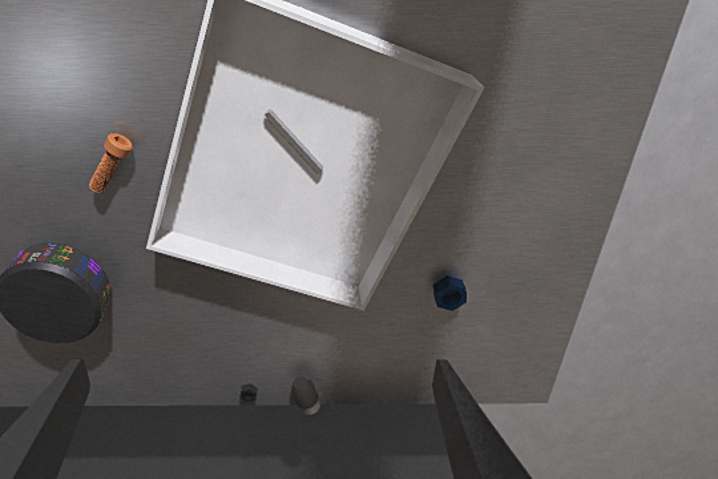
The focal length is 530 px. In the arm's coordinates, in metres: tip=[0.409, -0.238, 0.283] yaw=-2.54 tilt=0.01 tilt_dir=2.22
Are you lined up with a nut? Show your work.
Nut: at (450, 300)
Spot straight below the gripper: (283, 91)
Error right in the picture ≈ 0.146 m
Error up in the picture ≈ -0.183 m
Picture right, in the arm's axes = (cos(yaw), sin(yaw)) = (cos(-2.54), sin(-2.54)) = (-0.824, -0.566)
Picture up, in the arm's axes = (-sin(yaw), cos(yaw)) = (0.566, -0.824)
Move = error right * picture right + error up * picture up = 0.146 * (-0.824, -0.566) + (-0.183) * (0.566, -0.824) = (-0.224, 0.068) m
Target = tip + move = (0.409, -0.238) + (-0.224, 0.068) = (0.185, -0.170) m
Distance to move = sqrt((-0.224)^2 + 0.068^2) = 0.234 m
Lined up (within 0.02 m)? 0.234 >= 0.02, so no
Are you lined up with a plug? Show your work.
Plug: at (306, 395)
Spot straight below the gripper: (283, 91)
Error right in the picture ≈ 0.020 m
Error up in the picture ≈ -0.287 m
Picture right, in the arm's axes = (cos(yaw), sin(yaw)) = (cos(-2.54), sin(-2.54)) = (-0.824, -0.566)
Picture up, in the arm's axes = (-sin(yaw), cos(yaw)) = (0.566, -0.824)
Move = error right * picture right + error up * picture up = 0.020 * (-0.824, -0.566) + (-0.287) * (0.566, -0.824) = (-0.179, 0.225) m
Target = tip + move = (0.409, -0.238) + (-0.179, 0.225) = (0.230, -0.013) m
Distance to move = sqrt((-0.179)^2 + 0.225^2) = 0.288 m
Lined up (within 0.02 m)? 0.288 >= 0.02, so no
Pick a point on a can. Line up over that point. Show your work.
Can: at (53, 293)
Spot straight below the gripper: (283, 91)
Error right in the picture ≈ -0.184 m
Error up in the picture ≈ -0.155 m
Picture right, in the arm's axes = (cos(yaw), sin(yaw)) = (cos(-2.54), sin(-2.54)) = (-0.824, -0.566)
Picture up, in the arm's axes = (-sin(yaw), cos(yaw)) = (0.566, -0.824)
Move = error right * picture right + error up * picture up = -0.184 * (-0.824, -0.566) + (-0.155) * (0.566, -0.824) = (0.064, 0.232) m
Target = tip + move = (0.409, -0.238) + (0.064, 0.232) = (0.473, -0.006) m
Distance to move = sqrt(0.064^2 + 0.232^2) = 0.241 m
Lined up already (within 0.02 m)? 0.241 >= 0.02, so no
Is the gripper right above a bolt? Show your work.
Bolt: at (109, 161)
Spot straight below the gripper: (283, 91)
Error right in the picture ≈ -0.127 m
Error up in the picture ≈ -0.050 m
Picture right, in the arm's axes = (cos(yaw), sin(yaw)) = (cos(-2.54), sin(-2.54)) = (-0.824, -0.566)
Picture up, in the arm's axes = (-sin(yaw), cos(yaw)) = (0.566, -0.824)
Move = error right * picture right + error up * picture up = -0.127 * (-0.824, -0.566) + (-0.050) * (0.566, -0.824) = (0.076, 0.113) m
Target = tip + move = (0.409, -0.238) + (0.076, 0.113) = (0.485, -0.125) m
Distance to move = sqrt(0.076^2 + 0.113^2) = 0.136 m
Lined up (within 0.02 m)? 0.136 >= 0.02, so no
